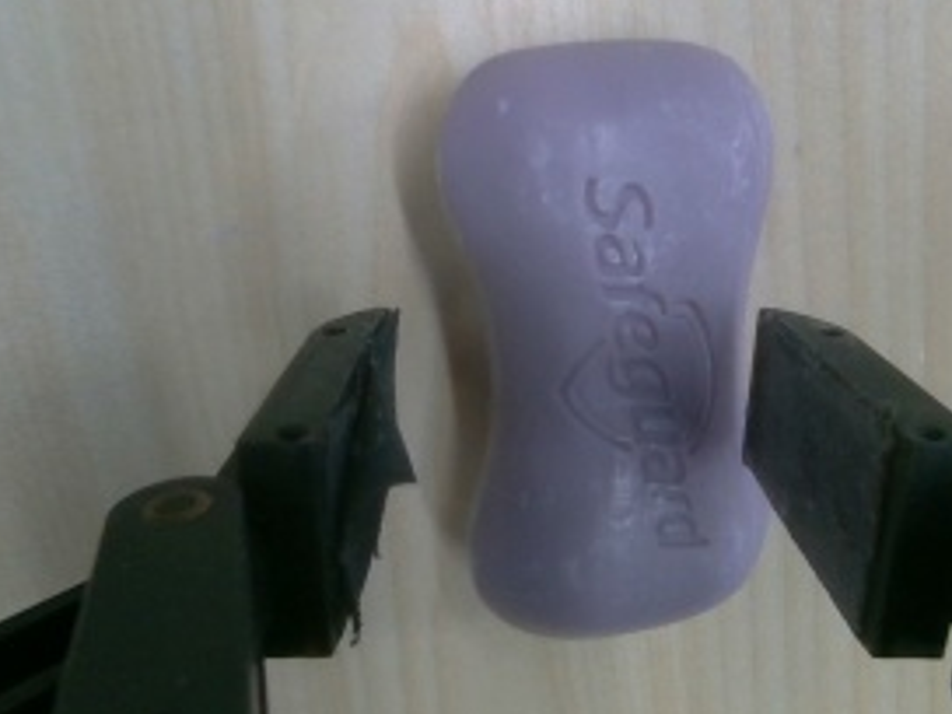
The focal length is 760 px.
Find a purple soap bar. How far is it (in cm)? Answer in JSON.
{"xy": [603, 159], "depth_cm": 9.9}
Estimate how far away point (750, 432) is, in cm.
10.0
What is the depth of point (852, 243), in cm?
14.5
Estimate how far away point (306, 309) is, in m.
0.125
